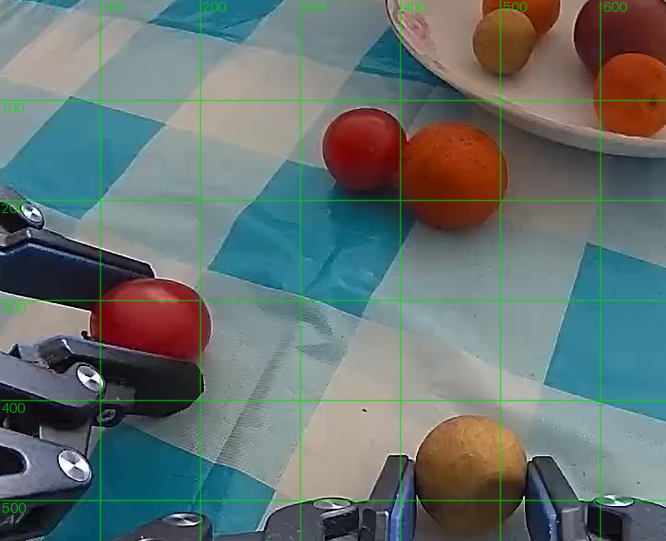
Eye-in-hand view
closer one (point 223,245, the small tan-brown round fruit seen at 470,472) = small tan-brown round fruit seen at 470,472
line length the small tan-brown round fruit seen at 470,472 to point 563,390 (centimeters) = 5.9
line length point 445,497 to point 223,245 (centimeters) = 11.7
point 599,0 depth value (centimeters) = 22.7
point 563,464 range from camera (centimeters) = 16.1
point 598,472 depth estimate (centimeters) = 15.9
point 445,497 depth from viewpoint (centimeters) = 13.0
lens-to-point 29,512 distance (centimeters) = 10.9
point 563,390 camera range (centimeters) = 17.5
